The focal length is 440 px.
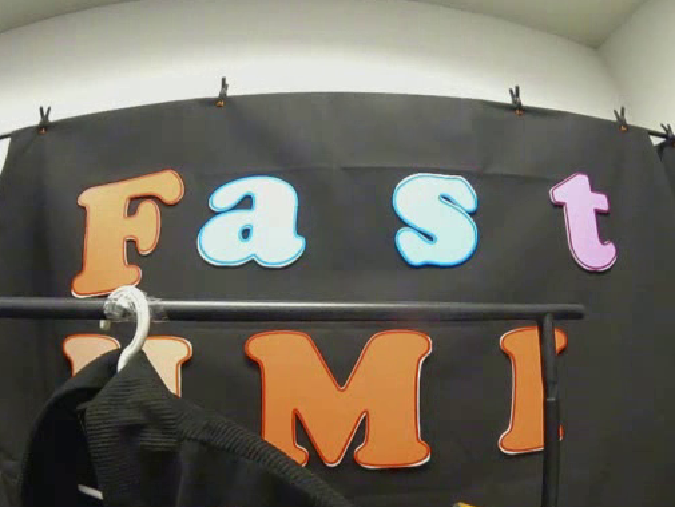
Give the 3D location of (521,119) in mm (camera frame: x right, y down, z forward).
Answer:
(537, -466, 1131)

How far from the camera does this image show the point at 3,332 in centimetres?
81.4

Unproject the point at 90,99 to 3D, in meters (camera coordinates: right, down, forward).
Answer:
(-0.774, -0.588, 1.122)

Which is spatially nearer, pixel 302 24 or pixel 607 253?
pixel 607 253

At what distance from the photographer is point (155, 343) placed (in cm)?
81.2

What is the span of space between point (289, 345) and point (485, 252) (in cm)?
49.7

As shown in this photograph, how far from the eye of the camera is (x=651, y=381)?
839mm

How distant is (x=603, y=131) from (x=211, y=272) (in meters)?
1.261

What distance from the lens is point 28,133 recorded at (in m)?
1.037

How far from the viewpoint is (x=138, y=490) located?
244 mm

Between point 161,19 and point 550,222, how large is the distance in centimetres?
206.4

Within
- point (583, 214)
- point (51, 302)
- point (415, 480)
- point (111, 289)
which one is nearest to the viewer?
point (51, 302)

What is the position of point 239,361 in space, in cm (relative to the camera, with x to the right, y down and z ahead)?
(-19.5, 24.0, 80.5)

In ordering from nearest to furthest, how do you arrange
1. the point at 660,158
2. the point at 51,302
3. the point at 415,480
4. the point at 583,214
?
the point at 51,302 → the point at 415,480 → the point at 583,214 → the point at 660,158

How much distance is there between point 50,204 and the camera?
953 millimetres

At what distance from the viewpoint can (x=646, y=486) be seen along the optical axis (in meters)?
0.727

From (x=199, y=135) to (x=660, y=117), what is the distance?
259.8 cm

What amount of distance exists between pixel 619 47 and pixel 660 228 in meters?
2.317

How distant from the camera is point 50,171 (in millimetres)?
989

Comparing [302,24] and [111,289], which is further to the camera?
[302,24]

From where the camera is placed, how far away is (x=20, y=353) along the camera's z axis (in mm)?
801

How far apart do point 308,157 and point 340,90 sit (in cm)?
31.0

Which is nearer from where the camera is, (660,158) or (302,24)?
(660,158)
